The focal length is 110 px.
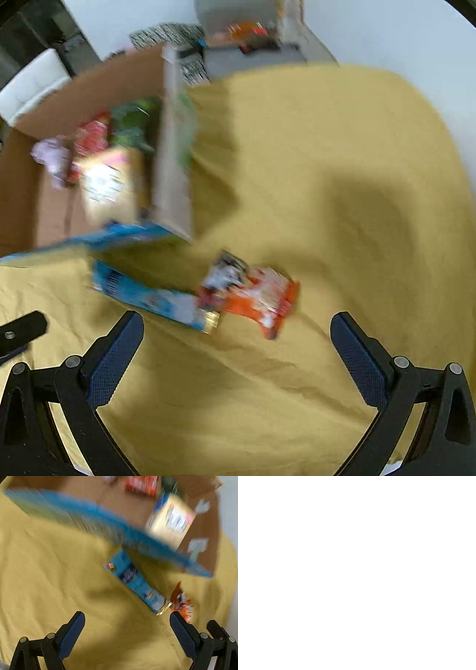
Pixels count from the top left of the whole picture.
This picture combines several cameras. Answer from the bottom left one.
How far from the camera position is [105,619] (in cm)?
18.2

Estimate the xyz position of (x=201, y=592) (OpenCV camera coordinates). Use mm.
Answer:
(225, 48, 244)

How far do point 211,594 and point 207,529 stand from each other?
0.669 feet

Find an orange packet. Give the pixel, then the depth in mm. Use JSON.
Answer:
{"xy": [182, 604], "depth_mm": 209}

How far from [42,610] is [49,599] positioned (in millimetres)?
27

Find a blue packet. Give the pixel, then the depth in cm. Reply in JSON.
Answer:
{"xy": [137, 583], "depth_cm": 19.0}

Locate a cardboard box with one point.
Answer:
(82, 480)

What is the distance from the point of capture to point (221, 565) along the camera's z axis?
0.268 m

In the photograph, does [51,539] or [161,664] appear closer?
[51,539]

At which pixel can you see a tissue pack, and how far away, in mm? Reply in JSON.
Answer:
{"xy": [172, 519], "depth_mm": 140}

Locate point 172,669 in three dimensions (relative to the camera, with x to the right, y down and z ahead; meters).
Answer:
(0.169, 0.316, 0.236)

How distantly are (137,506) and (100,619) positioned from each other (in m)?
0.218

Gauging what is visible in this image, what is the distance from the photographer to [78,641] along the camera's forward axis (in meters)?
0.170

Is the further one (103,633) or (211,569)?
(103,633)

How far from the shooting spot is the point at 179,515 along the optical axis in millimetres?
134

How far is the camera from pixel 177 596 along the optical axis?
0.214 metres

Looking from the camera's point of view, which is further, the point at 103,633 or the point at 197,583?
the point at 197,583

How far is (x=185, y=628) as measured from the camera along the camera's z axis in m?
0.070

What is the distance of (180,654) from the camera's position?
0.237 metres

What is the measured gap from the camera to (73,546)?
164 millimetres

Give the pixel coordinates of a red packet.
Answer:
[142,480]

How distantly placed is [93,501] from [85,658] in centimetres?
29.6
